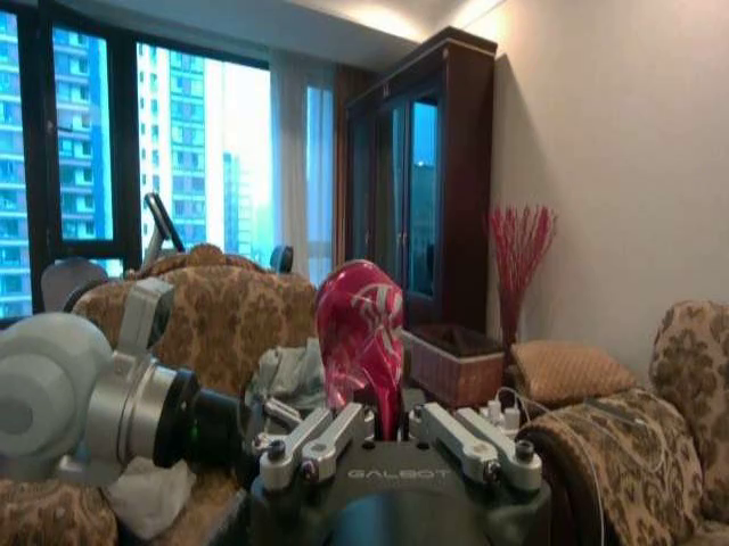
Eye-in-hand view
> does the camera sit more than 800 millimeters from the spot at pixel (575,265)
Yep
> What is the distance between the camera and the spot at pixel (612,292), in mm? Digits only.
1851
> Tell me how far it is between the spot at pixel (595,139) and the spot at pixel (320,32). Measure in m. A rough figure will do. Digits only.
2.10
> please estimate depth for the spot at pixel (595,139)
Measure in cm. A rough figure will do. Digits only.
192
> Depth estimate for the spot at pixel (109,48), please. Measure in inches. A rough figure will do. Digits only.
119
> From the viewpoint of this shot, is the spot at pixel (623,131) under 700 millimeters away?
Nope
